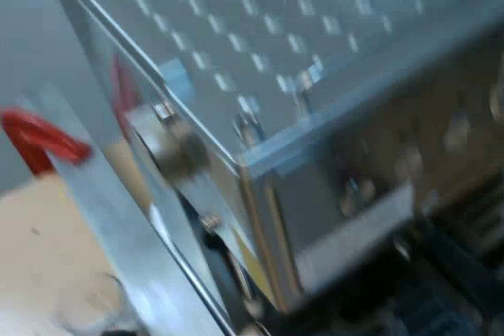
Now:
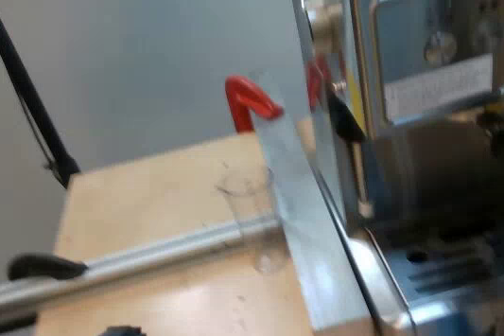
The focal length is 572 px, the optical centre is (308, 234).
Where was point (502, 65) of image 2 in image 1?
[422, 186]
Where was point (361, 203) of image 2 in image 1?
[247, 302]
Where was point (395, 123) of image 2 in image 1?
[310, 286]
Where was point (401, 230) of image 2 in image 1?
[296, 315]
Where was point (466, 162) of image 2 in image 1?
hidden
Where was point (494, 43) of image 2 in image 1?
[413, 168]
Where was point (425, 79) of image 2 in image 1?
[341, 231]
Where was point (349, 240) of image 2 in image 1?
out of view
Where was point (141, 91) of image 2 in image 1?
out of view
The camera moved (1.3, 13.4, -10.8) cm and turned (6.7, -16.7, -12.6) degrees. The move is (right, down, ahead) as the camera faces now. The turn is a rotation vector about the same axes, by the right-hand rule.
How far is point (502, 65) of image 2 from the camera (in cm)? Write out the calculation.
Same point in image 1: (422, 186)
Lens distortion: small
Corrected for the turn = (422, 186) rotated by (-6.7, 16.7, 12.6) degrees = (612, 300)
Parallax in y = 300 − 65 = 235 px
Pixels from centre = 300 − 234 = 66 px
Depth = (focal length × move down − pixels from centre × move ahead) ÷ parallax = (572 × 13.4 − 66 × (-10.8)) ÷ 235 = (7664.8 − (-712.8)) ÷ 235 = 8377.6 ÷ 235 = 35.6 cm
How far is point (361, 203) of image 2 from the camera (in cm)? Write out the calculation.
Same point in image 1: (247, 302)
Lens distortion: small
Corrected for the turn = (247, 302) rotated by (-6.7, 16.7, 12.6) degrees = (393, 375)
Parallax in y = 375 − 203 = 172 px
Pixels from centre = 375 − 234 = 141 px
Depth = (focal length × move down − pixels from centre × move ahead) ÷ parallax = (572 × 13.4 − 141 × (-10.8)) ÷ 172 = (7664.8 − (-1522.8)) ÷ 172 = 9187.6 ÷ 172 = 53.4 cm
